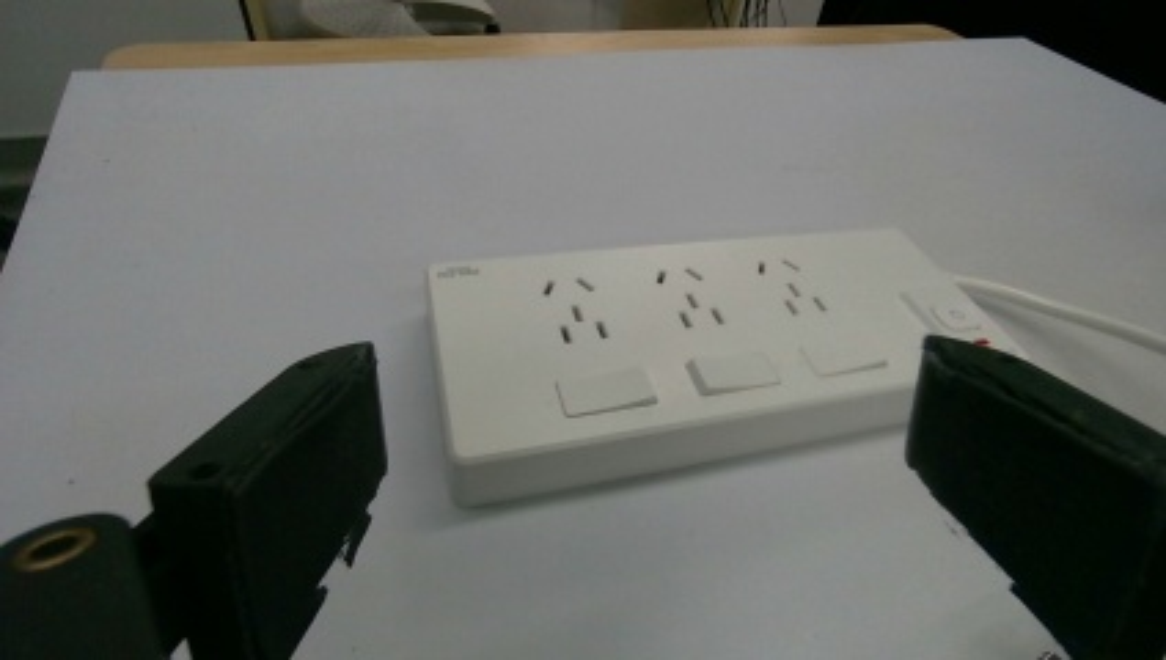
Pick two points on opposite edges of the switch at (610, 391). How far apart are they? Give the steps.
Actual size ≈ 2.9 cm
Edges: (561, 399), (651, 385)
Size in pixels = sqrt((651 - 561)^2 + (399 - 385)^2) = 91 px
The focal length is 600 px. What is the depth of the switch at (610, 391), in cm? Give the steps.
Distance = focal length * actual size / size in pixels = 600 * 2.9 / 91 = 19.1 cm
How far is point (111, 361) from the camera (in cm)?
20.2
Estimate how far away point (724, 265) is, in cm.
24.0
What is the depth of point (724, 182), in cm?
33.3
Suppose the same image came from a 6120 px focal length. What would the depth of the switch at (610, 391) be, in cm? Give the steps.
Distance = focal length * actual size / size in pixels = 6120 * 2.9 / 91 = 195.0 cm
